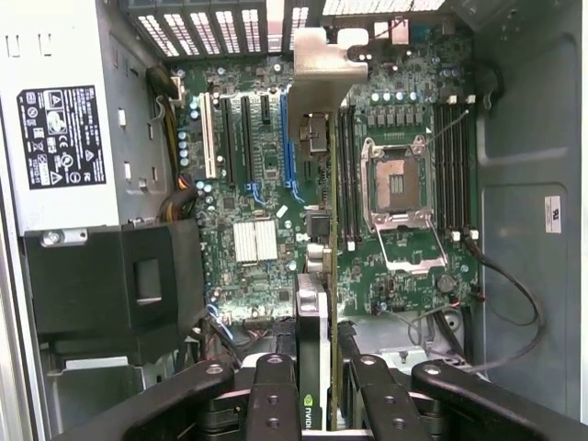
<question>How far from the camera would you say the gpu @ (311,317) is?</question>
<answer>around 129 mm</answer>
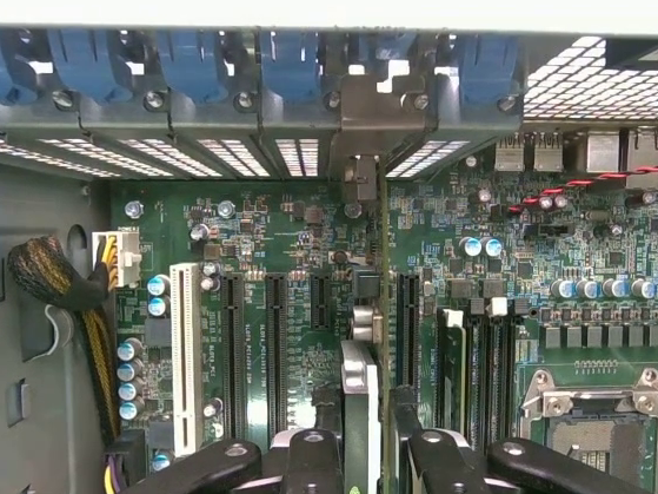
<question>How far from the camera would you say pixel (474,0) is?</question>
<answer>around 68 mm</answer>
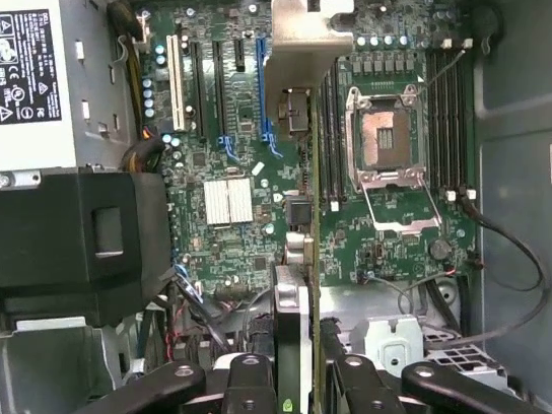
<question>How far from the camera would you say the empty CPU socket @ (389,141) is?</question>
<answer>around 393 mm</answer>
